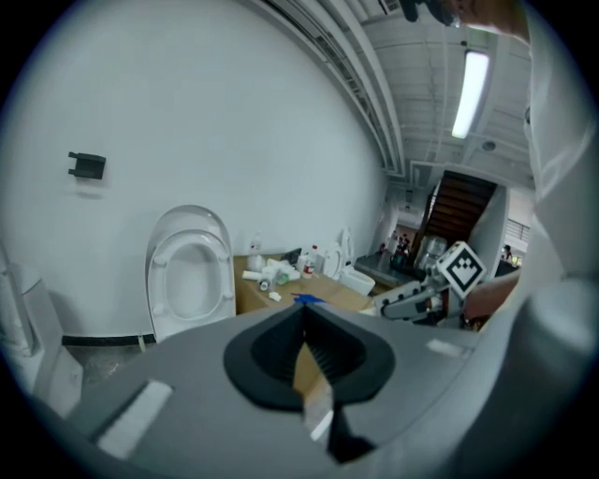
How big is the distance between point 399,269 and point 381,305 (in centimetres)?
399.4

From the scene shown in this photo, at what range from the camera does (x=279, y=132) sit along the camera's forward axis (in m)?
0.90

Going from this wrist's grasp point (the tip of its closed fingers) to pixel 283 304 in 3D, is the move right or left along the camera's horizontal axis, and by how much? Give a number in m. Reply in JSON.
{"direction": "left", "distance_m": 0.086}

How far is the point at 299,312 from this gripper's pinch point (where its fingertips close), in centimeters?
1.6

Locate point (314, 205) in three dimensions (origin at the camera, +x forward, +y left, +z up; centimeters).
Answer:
(140.6, -14.6, 31.6)

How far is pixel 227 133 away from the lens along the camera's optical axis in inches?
26.27

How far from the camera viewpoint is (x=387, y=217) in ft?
13.52

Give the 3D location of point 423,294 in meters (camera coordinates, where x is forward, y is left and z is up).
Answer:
(0.181, -0.205, -0.097)

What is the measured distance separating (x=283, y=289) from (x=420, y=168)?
11.791 ft

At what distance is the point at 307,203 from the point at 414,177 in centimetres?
332.9

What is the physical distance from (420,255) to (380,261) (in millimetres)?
1092

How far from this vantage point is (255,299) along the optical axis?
1.972ft

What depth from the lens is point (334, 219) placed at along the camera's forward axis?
69.05 inches

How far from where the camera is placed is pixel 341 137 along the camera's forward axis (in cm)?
143.4

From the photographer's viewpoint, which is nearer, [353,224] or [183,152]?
[183,152]

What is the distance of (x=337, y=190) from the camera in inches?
64.70

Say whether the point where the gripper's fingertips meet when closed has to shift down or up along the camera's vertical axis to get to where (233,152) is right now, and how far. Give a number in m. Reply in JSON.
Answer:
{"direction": "up", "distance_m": 0.559}

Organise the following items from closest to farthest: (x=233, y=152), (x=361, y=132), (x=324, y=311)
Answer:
(x=324, y=311)
(x=233, y=152)
(x=361, y=132)

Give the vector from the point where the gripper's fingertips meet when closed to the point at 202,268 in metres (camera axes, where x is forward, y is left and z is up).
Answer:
(0.433, 0.440, -0.087)

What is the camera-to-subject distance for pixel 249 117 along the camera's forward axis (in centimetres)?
71.5

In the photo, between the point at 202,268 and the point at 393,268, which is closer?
the point at 202,268

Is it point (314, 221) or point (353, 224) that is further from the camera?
point (353, 224)

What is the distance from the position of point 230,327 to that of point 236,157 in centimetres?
93.9

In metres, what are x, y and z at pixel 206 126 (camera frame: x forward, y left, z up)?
(0.571, 0.517, 0.604)

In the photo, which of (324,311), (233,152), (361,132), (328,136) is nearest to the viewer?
(324,311)

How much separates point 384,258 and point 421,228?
1.47m

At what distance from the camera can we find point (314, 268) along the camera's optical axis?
1.31m
